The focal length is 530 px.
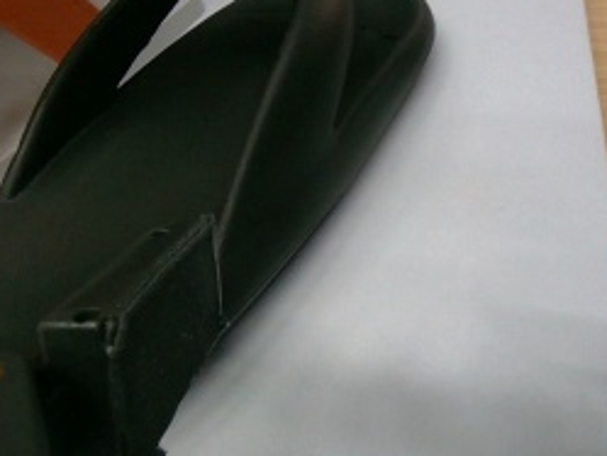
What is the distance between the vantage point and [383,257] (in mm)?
170

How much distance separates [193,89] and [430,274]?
0.122 m

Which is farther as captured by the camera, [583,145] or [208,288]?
[583,145]

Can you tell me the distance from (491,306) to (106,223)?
0.385 feet

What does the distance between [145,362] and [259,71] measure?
179 millimetres

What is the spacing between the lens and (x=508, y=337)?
14.3 cm

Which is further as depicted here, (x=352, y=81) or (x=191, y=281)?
(x=352, y=81)

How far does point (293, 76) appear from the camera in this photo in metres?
0.164

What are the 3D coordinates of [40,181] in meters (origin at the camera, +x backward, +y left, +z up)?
(-0.180, 0.083, 0.015)

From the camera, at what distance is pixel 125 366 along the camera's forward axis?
0.067 metres

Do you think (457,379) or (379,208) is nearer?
(457,379)

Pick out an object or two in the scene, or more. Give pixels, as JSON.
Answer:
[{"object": "slipper", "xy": [225, 162]}]

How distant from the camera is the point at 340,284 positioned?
165mm

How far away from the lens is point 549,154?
0.195 metres

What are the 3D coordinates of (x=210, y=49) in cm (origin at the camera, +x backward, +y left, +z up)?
(-24.3, 4.0, 8.0)

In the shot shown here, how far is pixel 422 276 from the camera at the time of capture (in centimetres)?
16.2

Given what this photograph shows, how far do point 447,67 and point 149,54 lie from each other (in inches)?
6.24

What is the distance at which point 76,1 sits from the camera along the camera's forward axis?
0.240m
